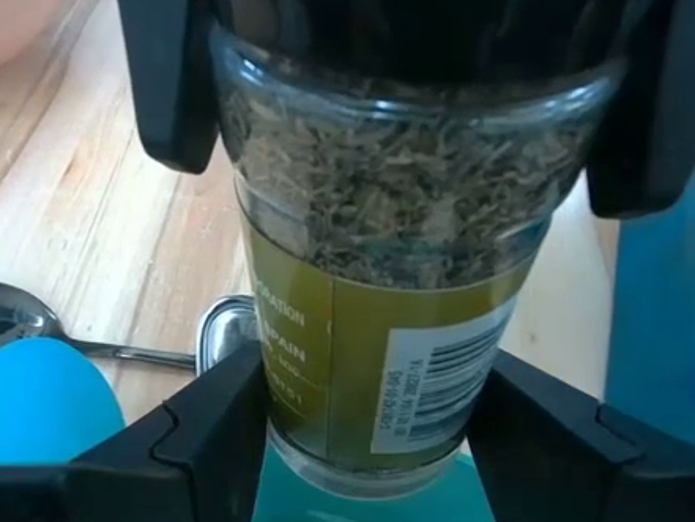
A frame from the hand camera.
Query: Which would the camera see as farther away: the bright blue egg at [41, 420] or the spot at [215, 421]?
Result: bright blue egg at [41, 420]
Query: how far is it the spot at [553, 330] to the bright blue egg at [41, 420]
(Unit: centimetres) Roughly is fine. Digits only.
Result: 21
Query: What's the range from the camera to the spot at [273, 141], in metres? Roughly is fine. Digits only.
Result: 0.05
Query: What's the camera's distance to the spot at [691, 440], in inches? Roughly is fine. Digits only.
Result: 7
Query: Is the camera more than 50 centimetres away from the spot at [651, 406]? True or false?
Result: False
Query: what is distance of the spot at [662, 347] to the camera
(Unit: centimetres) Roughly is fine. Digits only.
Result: 19
